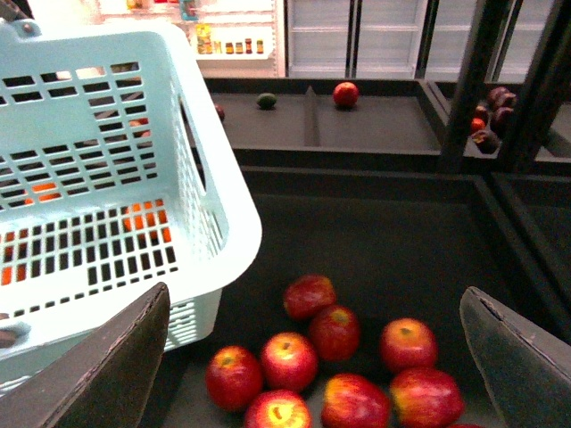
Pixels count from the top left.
<question>How far apart are the spot at (161, 99) and the spot at (540, 400) in real space, point to point?
(A) 219 millimetres (B) 1101 millimetres (C) 375 millimetres (D) 642 millimetres</question>
<answer>(C) 375 millimetres</answer>
<question>The spot at (161, 107) vs the spot at (160, 189): is the first one farther from the camera?
(A) Yes (B) No</question>
<answer>(B) No</answer>
<question>For this image, determine the depth of the spot at (540, 400).
(A) 224 millimetres (B) 127 millimetres (C) 72 millimetres (D) 41 millimetres</question>
<answer>(C) 72 millimetres</answer>
